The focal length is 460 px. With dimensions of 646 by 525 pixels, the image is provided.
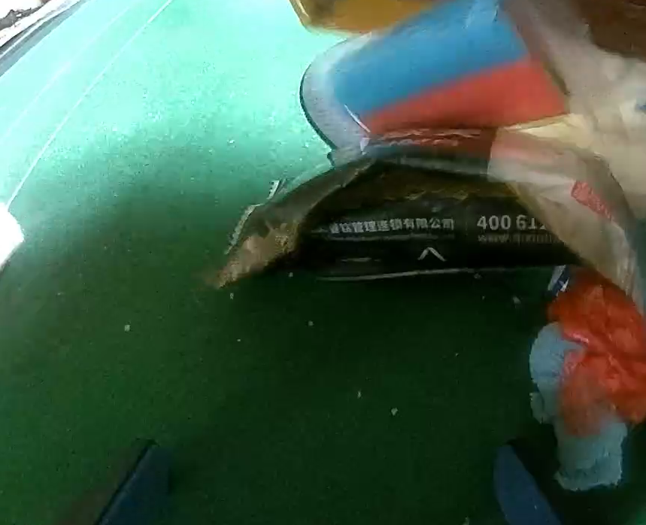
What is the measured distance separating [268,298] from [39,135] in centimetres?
19.0

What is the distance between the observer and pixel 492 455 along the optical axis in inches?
4.46

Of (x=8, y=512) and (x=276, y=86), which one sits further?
(x=276, y=86)

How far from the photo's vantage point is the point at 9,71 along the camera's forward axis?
1.026 ft

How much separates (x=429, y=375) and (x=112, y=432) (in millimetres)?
95

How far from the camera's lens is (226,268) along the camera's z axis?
15.0 cm

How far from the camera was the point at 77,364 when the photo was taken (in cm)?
13.3

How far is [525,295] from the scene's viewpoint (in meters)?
0.15

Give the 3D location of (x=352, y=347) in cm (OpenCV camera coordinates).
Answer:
(0.9, 2.5, 13.7)

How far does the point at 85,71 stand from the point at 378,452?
0.32 metres

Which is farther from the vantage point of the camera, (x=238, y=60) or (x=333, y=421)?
(x=238, y=60)

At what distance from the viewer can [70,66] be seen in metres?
0.30

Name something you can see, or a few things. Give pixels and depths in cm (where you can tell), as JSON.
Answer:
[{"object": "green worktop", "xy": [186, 125], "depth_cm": 22.1}, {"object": "torn black carton", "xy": [411, 238]}]

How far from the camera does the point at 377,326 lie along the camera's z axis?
14.2cm

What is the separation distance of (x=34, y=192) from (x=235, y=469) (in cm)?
16.8

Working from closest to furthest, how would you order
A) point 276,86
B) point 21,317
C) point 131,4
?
point 21,317, point 276,86, point 131,4

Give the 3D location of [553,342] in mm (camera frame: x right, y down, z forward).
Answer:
(59, 19, 106)

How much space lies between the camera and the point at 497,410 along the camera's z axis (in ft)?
0.40
